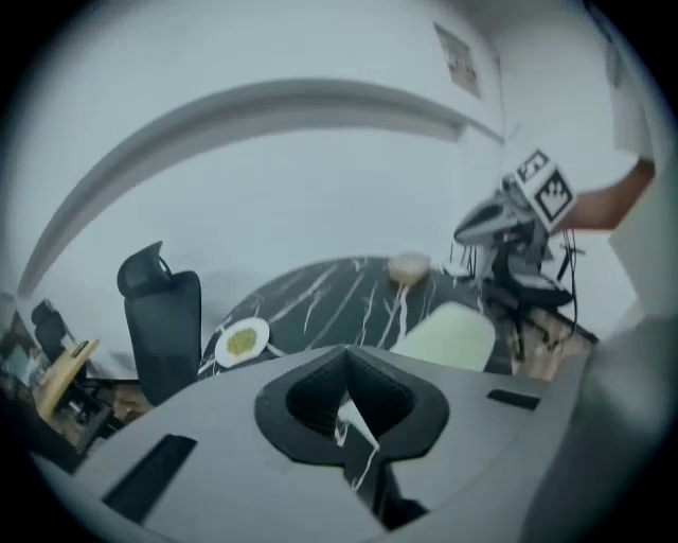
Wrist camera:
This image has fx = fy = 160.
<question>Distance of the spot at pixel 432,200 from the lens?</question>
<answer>36.4 inches</answer>
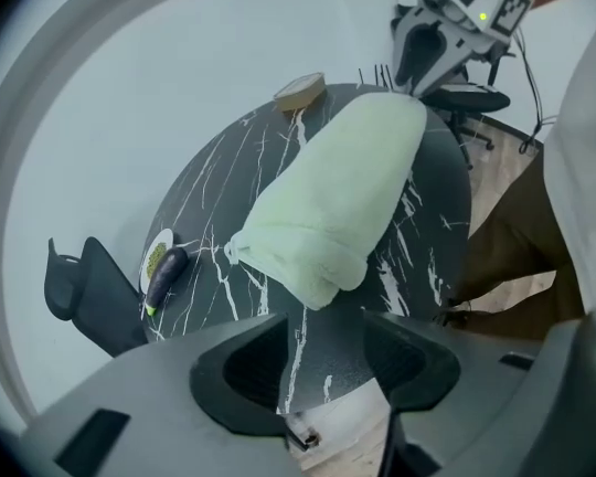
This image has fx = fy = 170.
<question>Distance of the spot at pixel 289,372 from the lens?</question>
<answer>5.3 inches</answer>
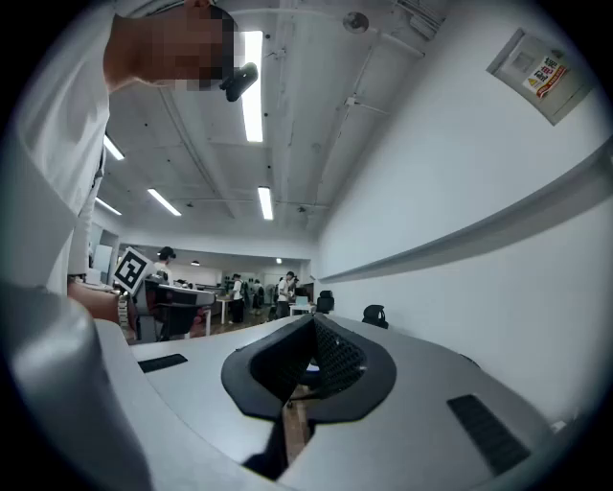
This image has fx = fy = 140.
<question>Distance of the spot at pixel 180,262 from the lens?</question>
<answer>165.8 inches</answer>
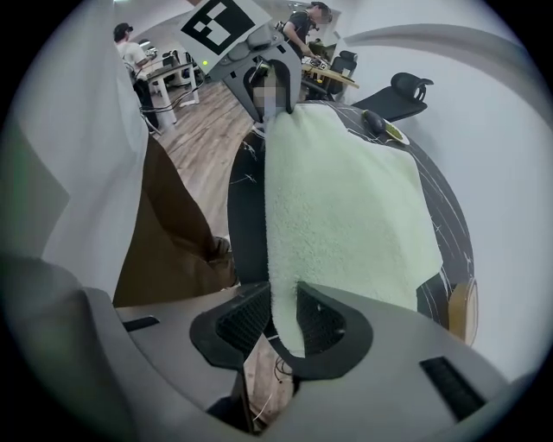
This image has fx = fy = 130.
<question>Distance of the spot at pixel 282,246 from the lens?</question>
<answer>4.7 inches</answer>
